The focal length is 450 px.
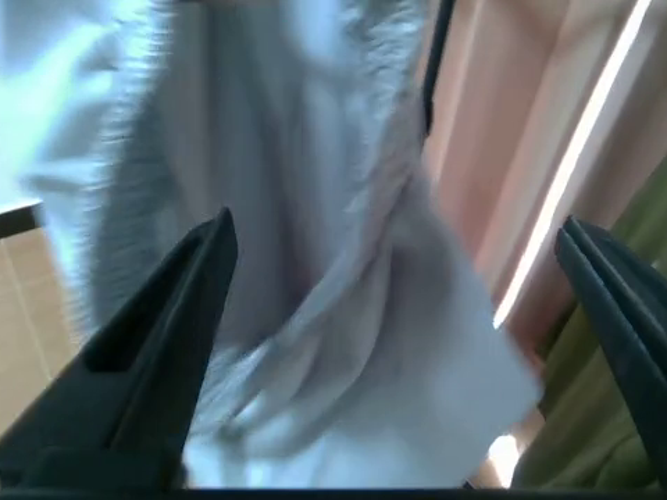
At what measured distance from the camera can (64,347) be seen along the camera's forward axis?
1294mm

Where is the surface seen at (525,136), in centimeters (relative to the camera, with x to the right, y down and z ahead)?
(29.2, -17.2, 67.2)

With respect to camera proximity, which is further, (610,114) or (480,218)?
(480,218)

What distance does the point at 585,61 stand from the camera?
0.54 m

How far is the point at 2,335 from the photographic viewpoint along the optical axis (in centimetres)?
131.9

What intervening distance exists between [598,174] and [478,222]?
272mm

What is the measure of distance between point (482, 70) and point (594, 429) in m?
0.54

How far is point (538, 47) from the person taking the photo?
2.001ft

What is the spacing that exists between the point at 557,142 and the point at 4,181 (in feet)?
5.31

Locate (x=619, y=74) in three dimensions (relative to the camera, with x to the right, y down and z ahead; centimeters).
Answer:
(33.3, -20.5, 50.6)

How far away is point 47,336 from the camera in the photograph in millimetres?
1319

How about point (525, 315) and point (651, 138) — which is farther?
point (525, 315)

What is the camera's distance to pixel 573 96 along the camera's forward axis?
1.875 ft

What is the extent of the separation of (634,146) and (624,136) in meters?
0.02

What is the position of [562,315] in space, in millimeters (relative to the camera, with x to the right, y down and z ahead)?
(376, 109, 722)

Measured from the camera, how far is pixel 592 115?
548 millimetres

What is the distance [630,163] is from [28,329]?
150.7 centimetres

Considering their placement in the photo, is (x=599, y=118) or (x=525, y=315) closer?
(x=599, y=118)

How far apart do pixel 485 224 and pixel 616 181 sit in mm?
258

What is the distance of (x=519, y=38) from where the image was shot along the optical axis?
64.0 centimetres

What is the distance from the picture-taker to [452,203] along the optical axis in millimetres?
918
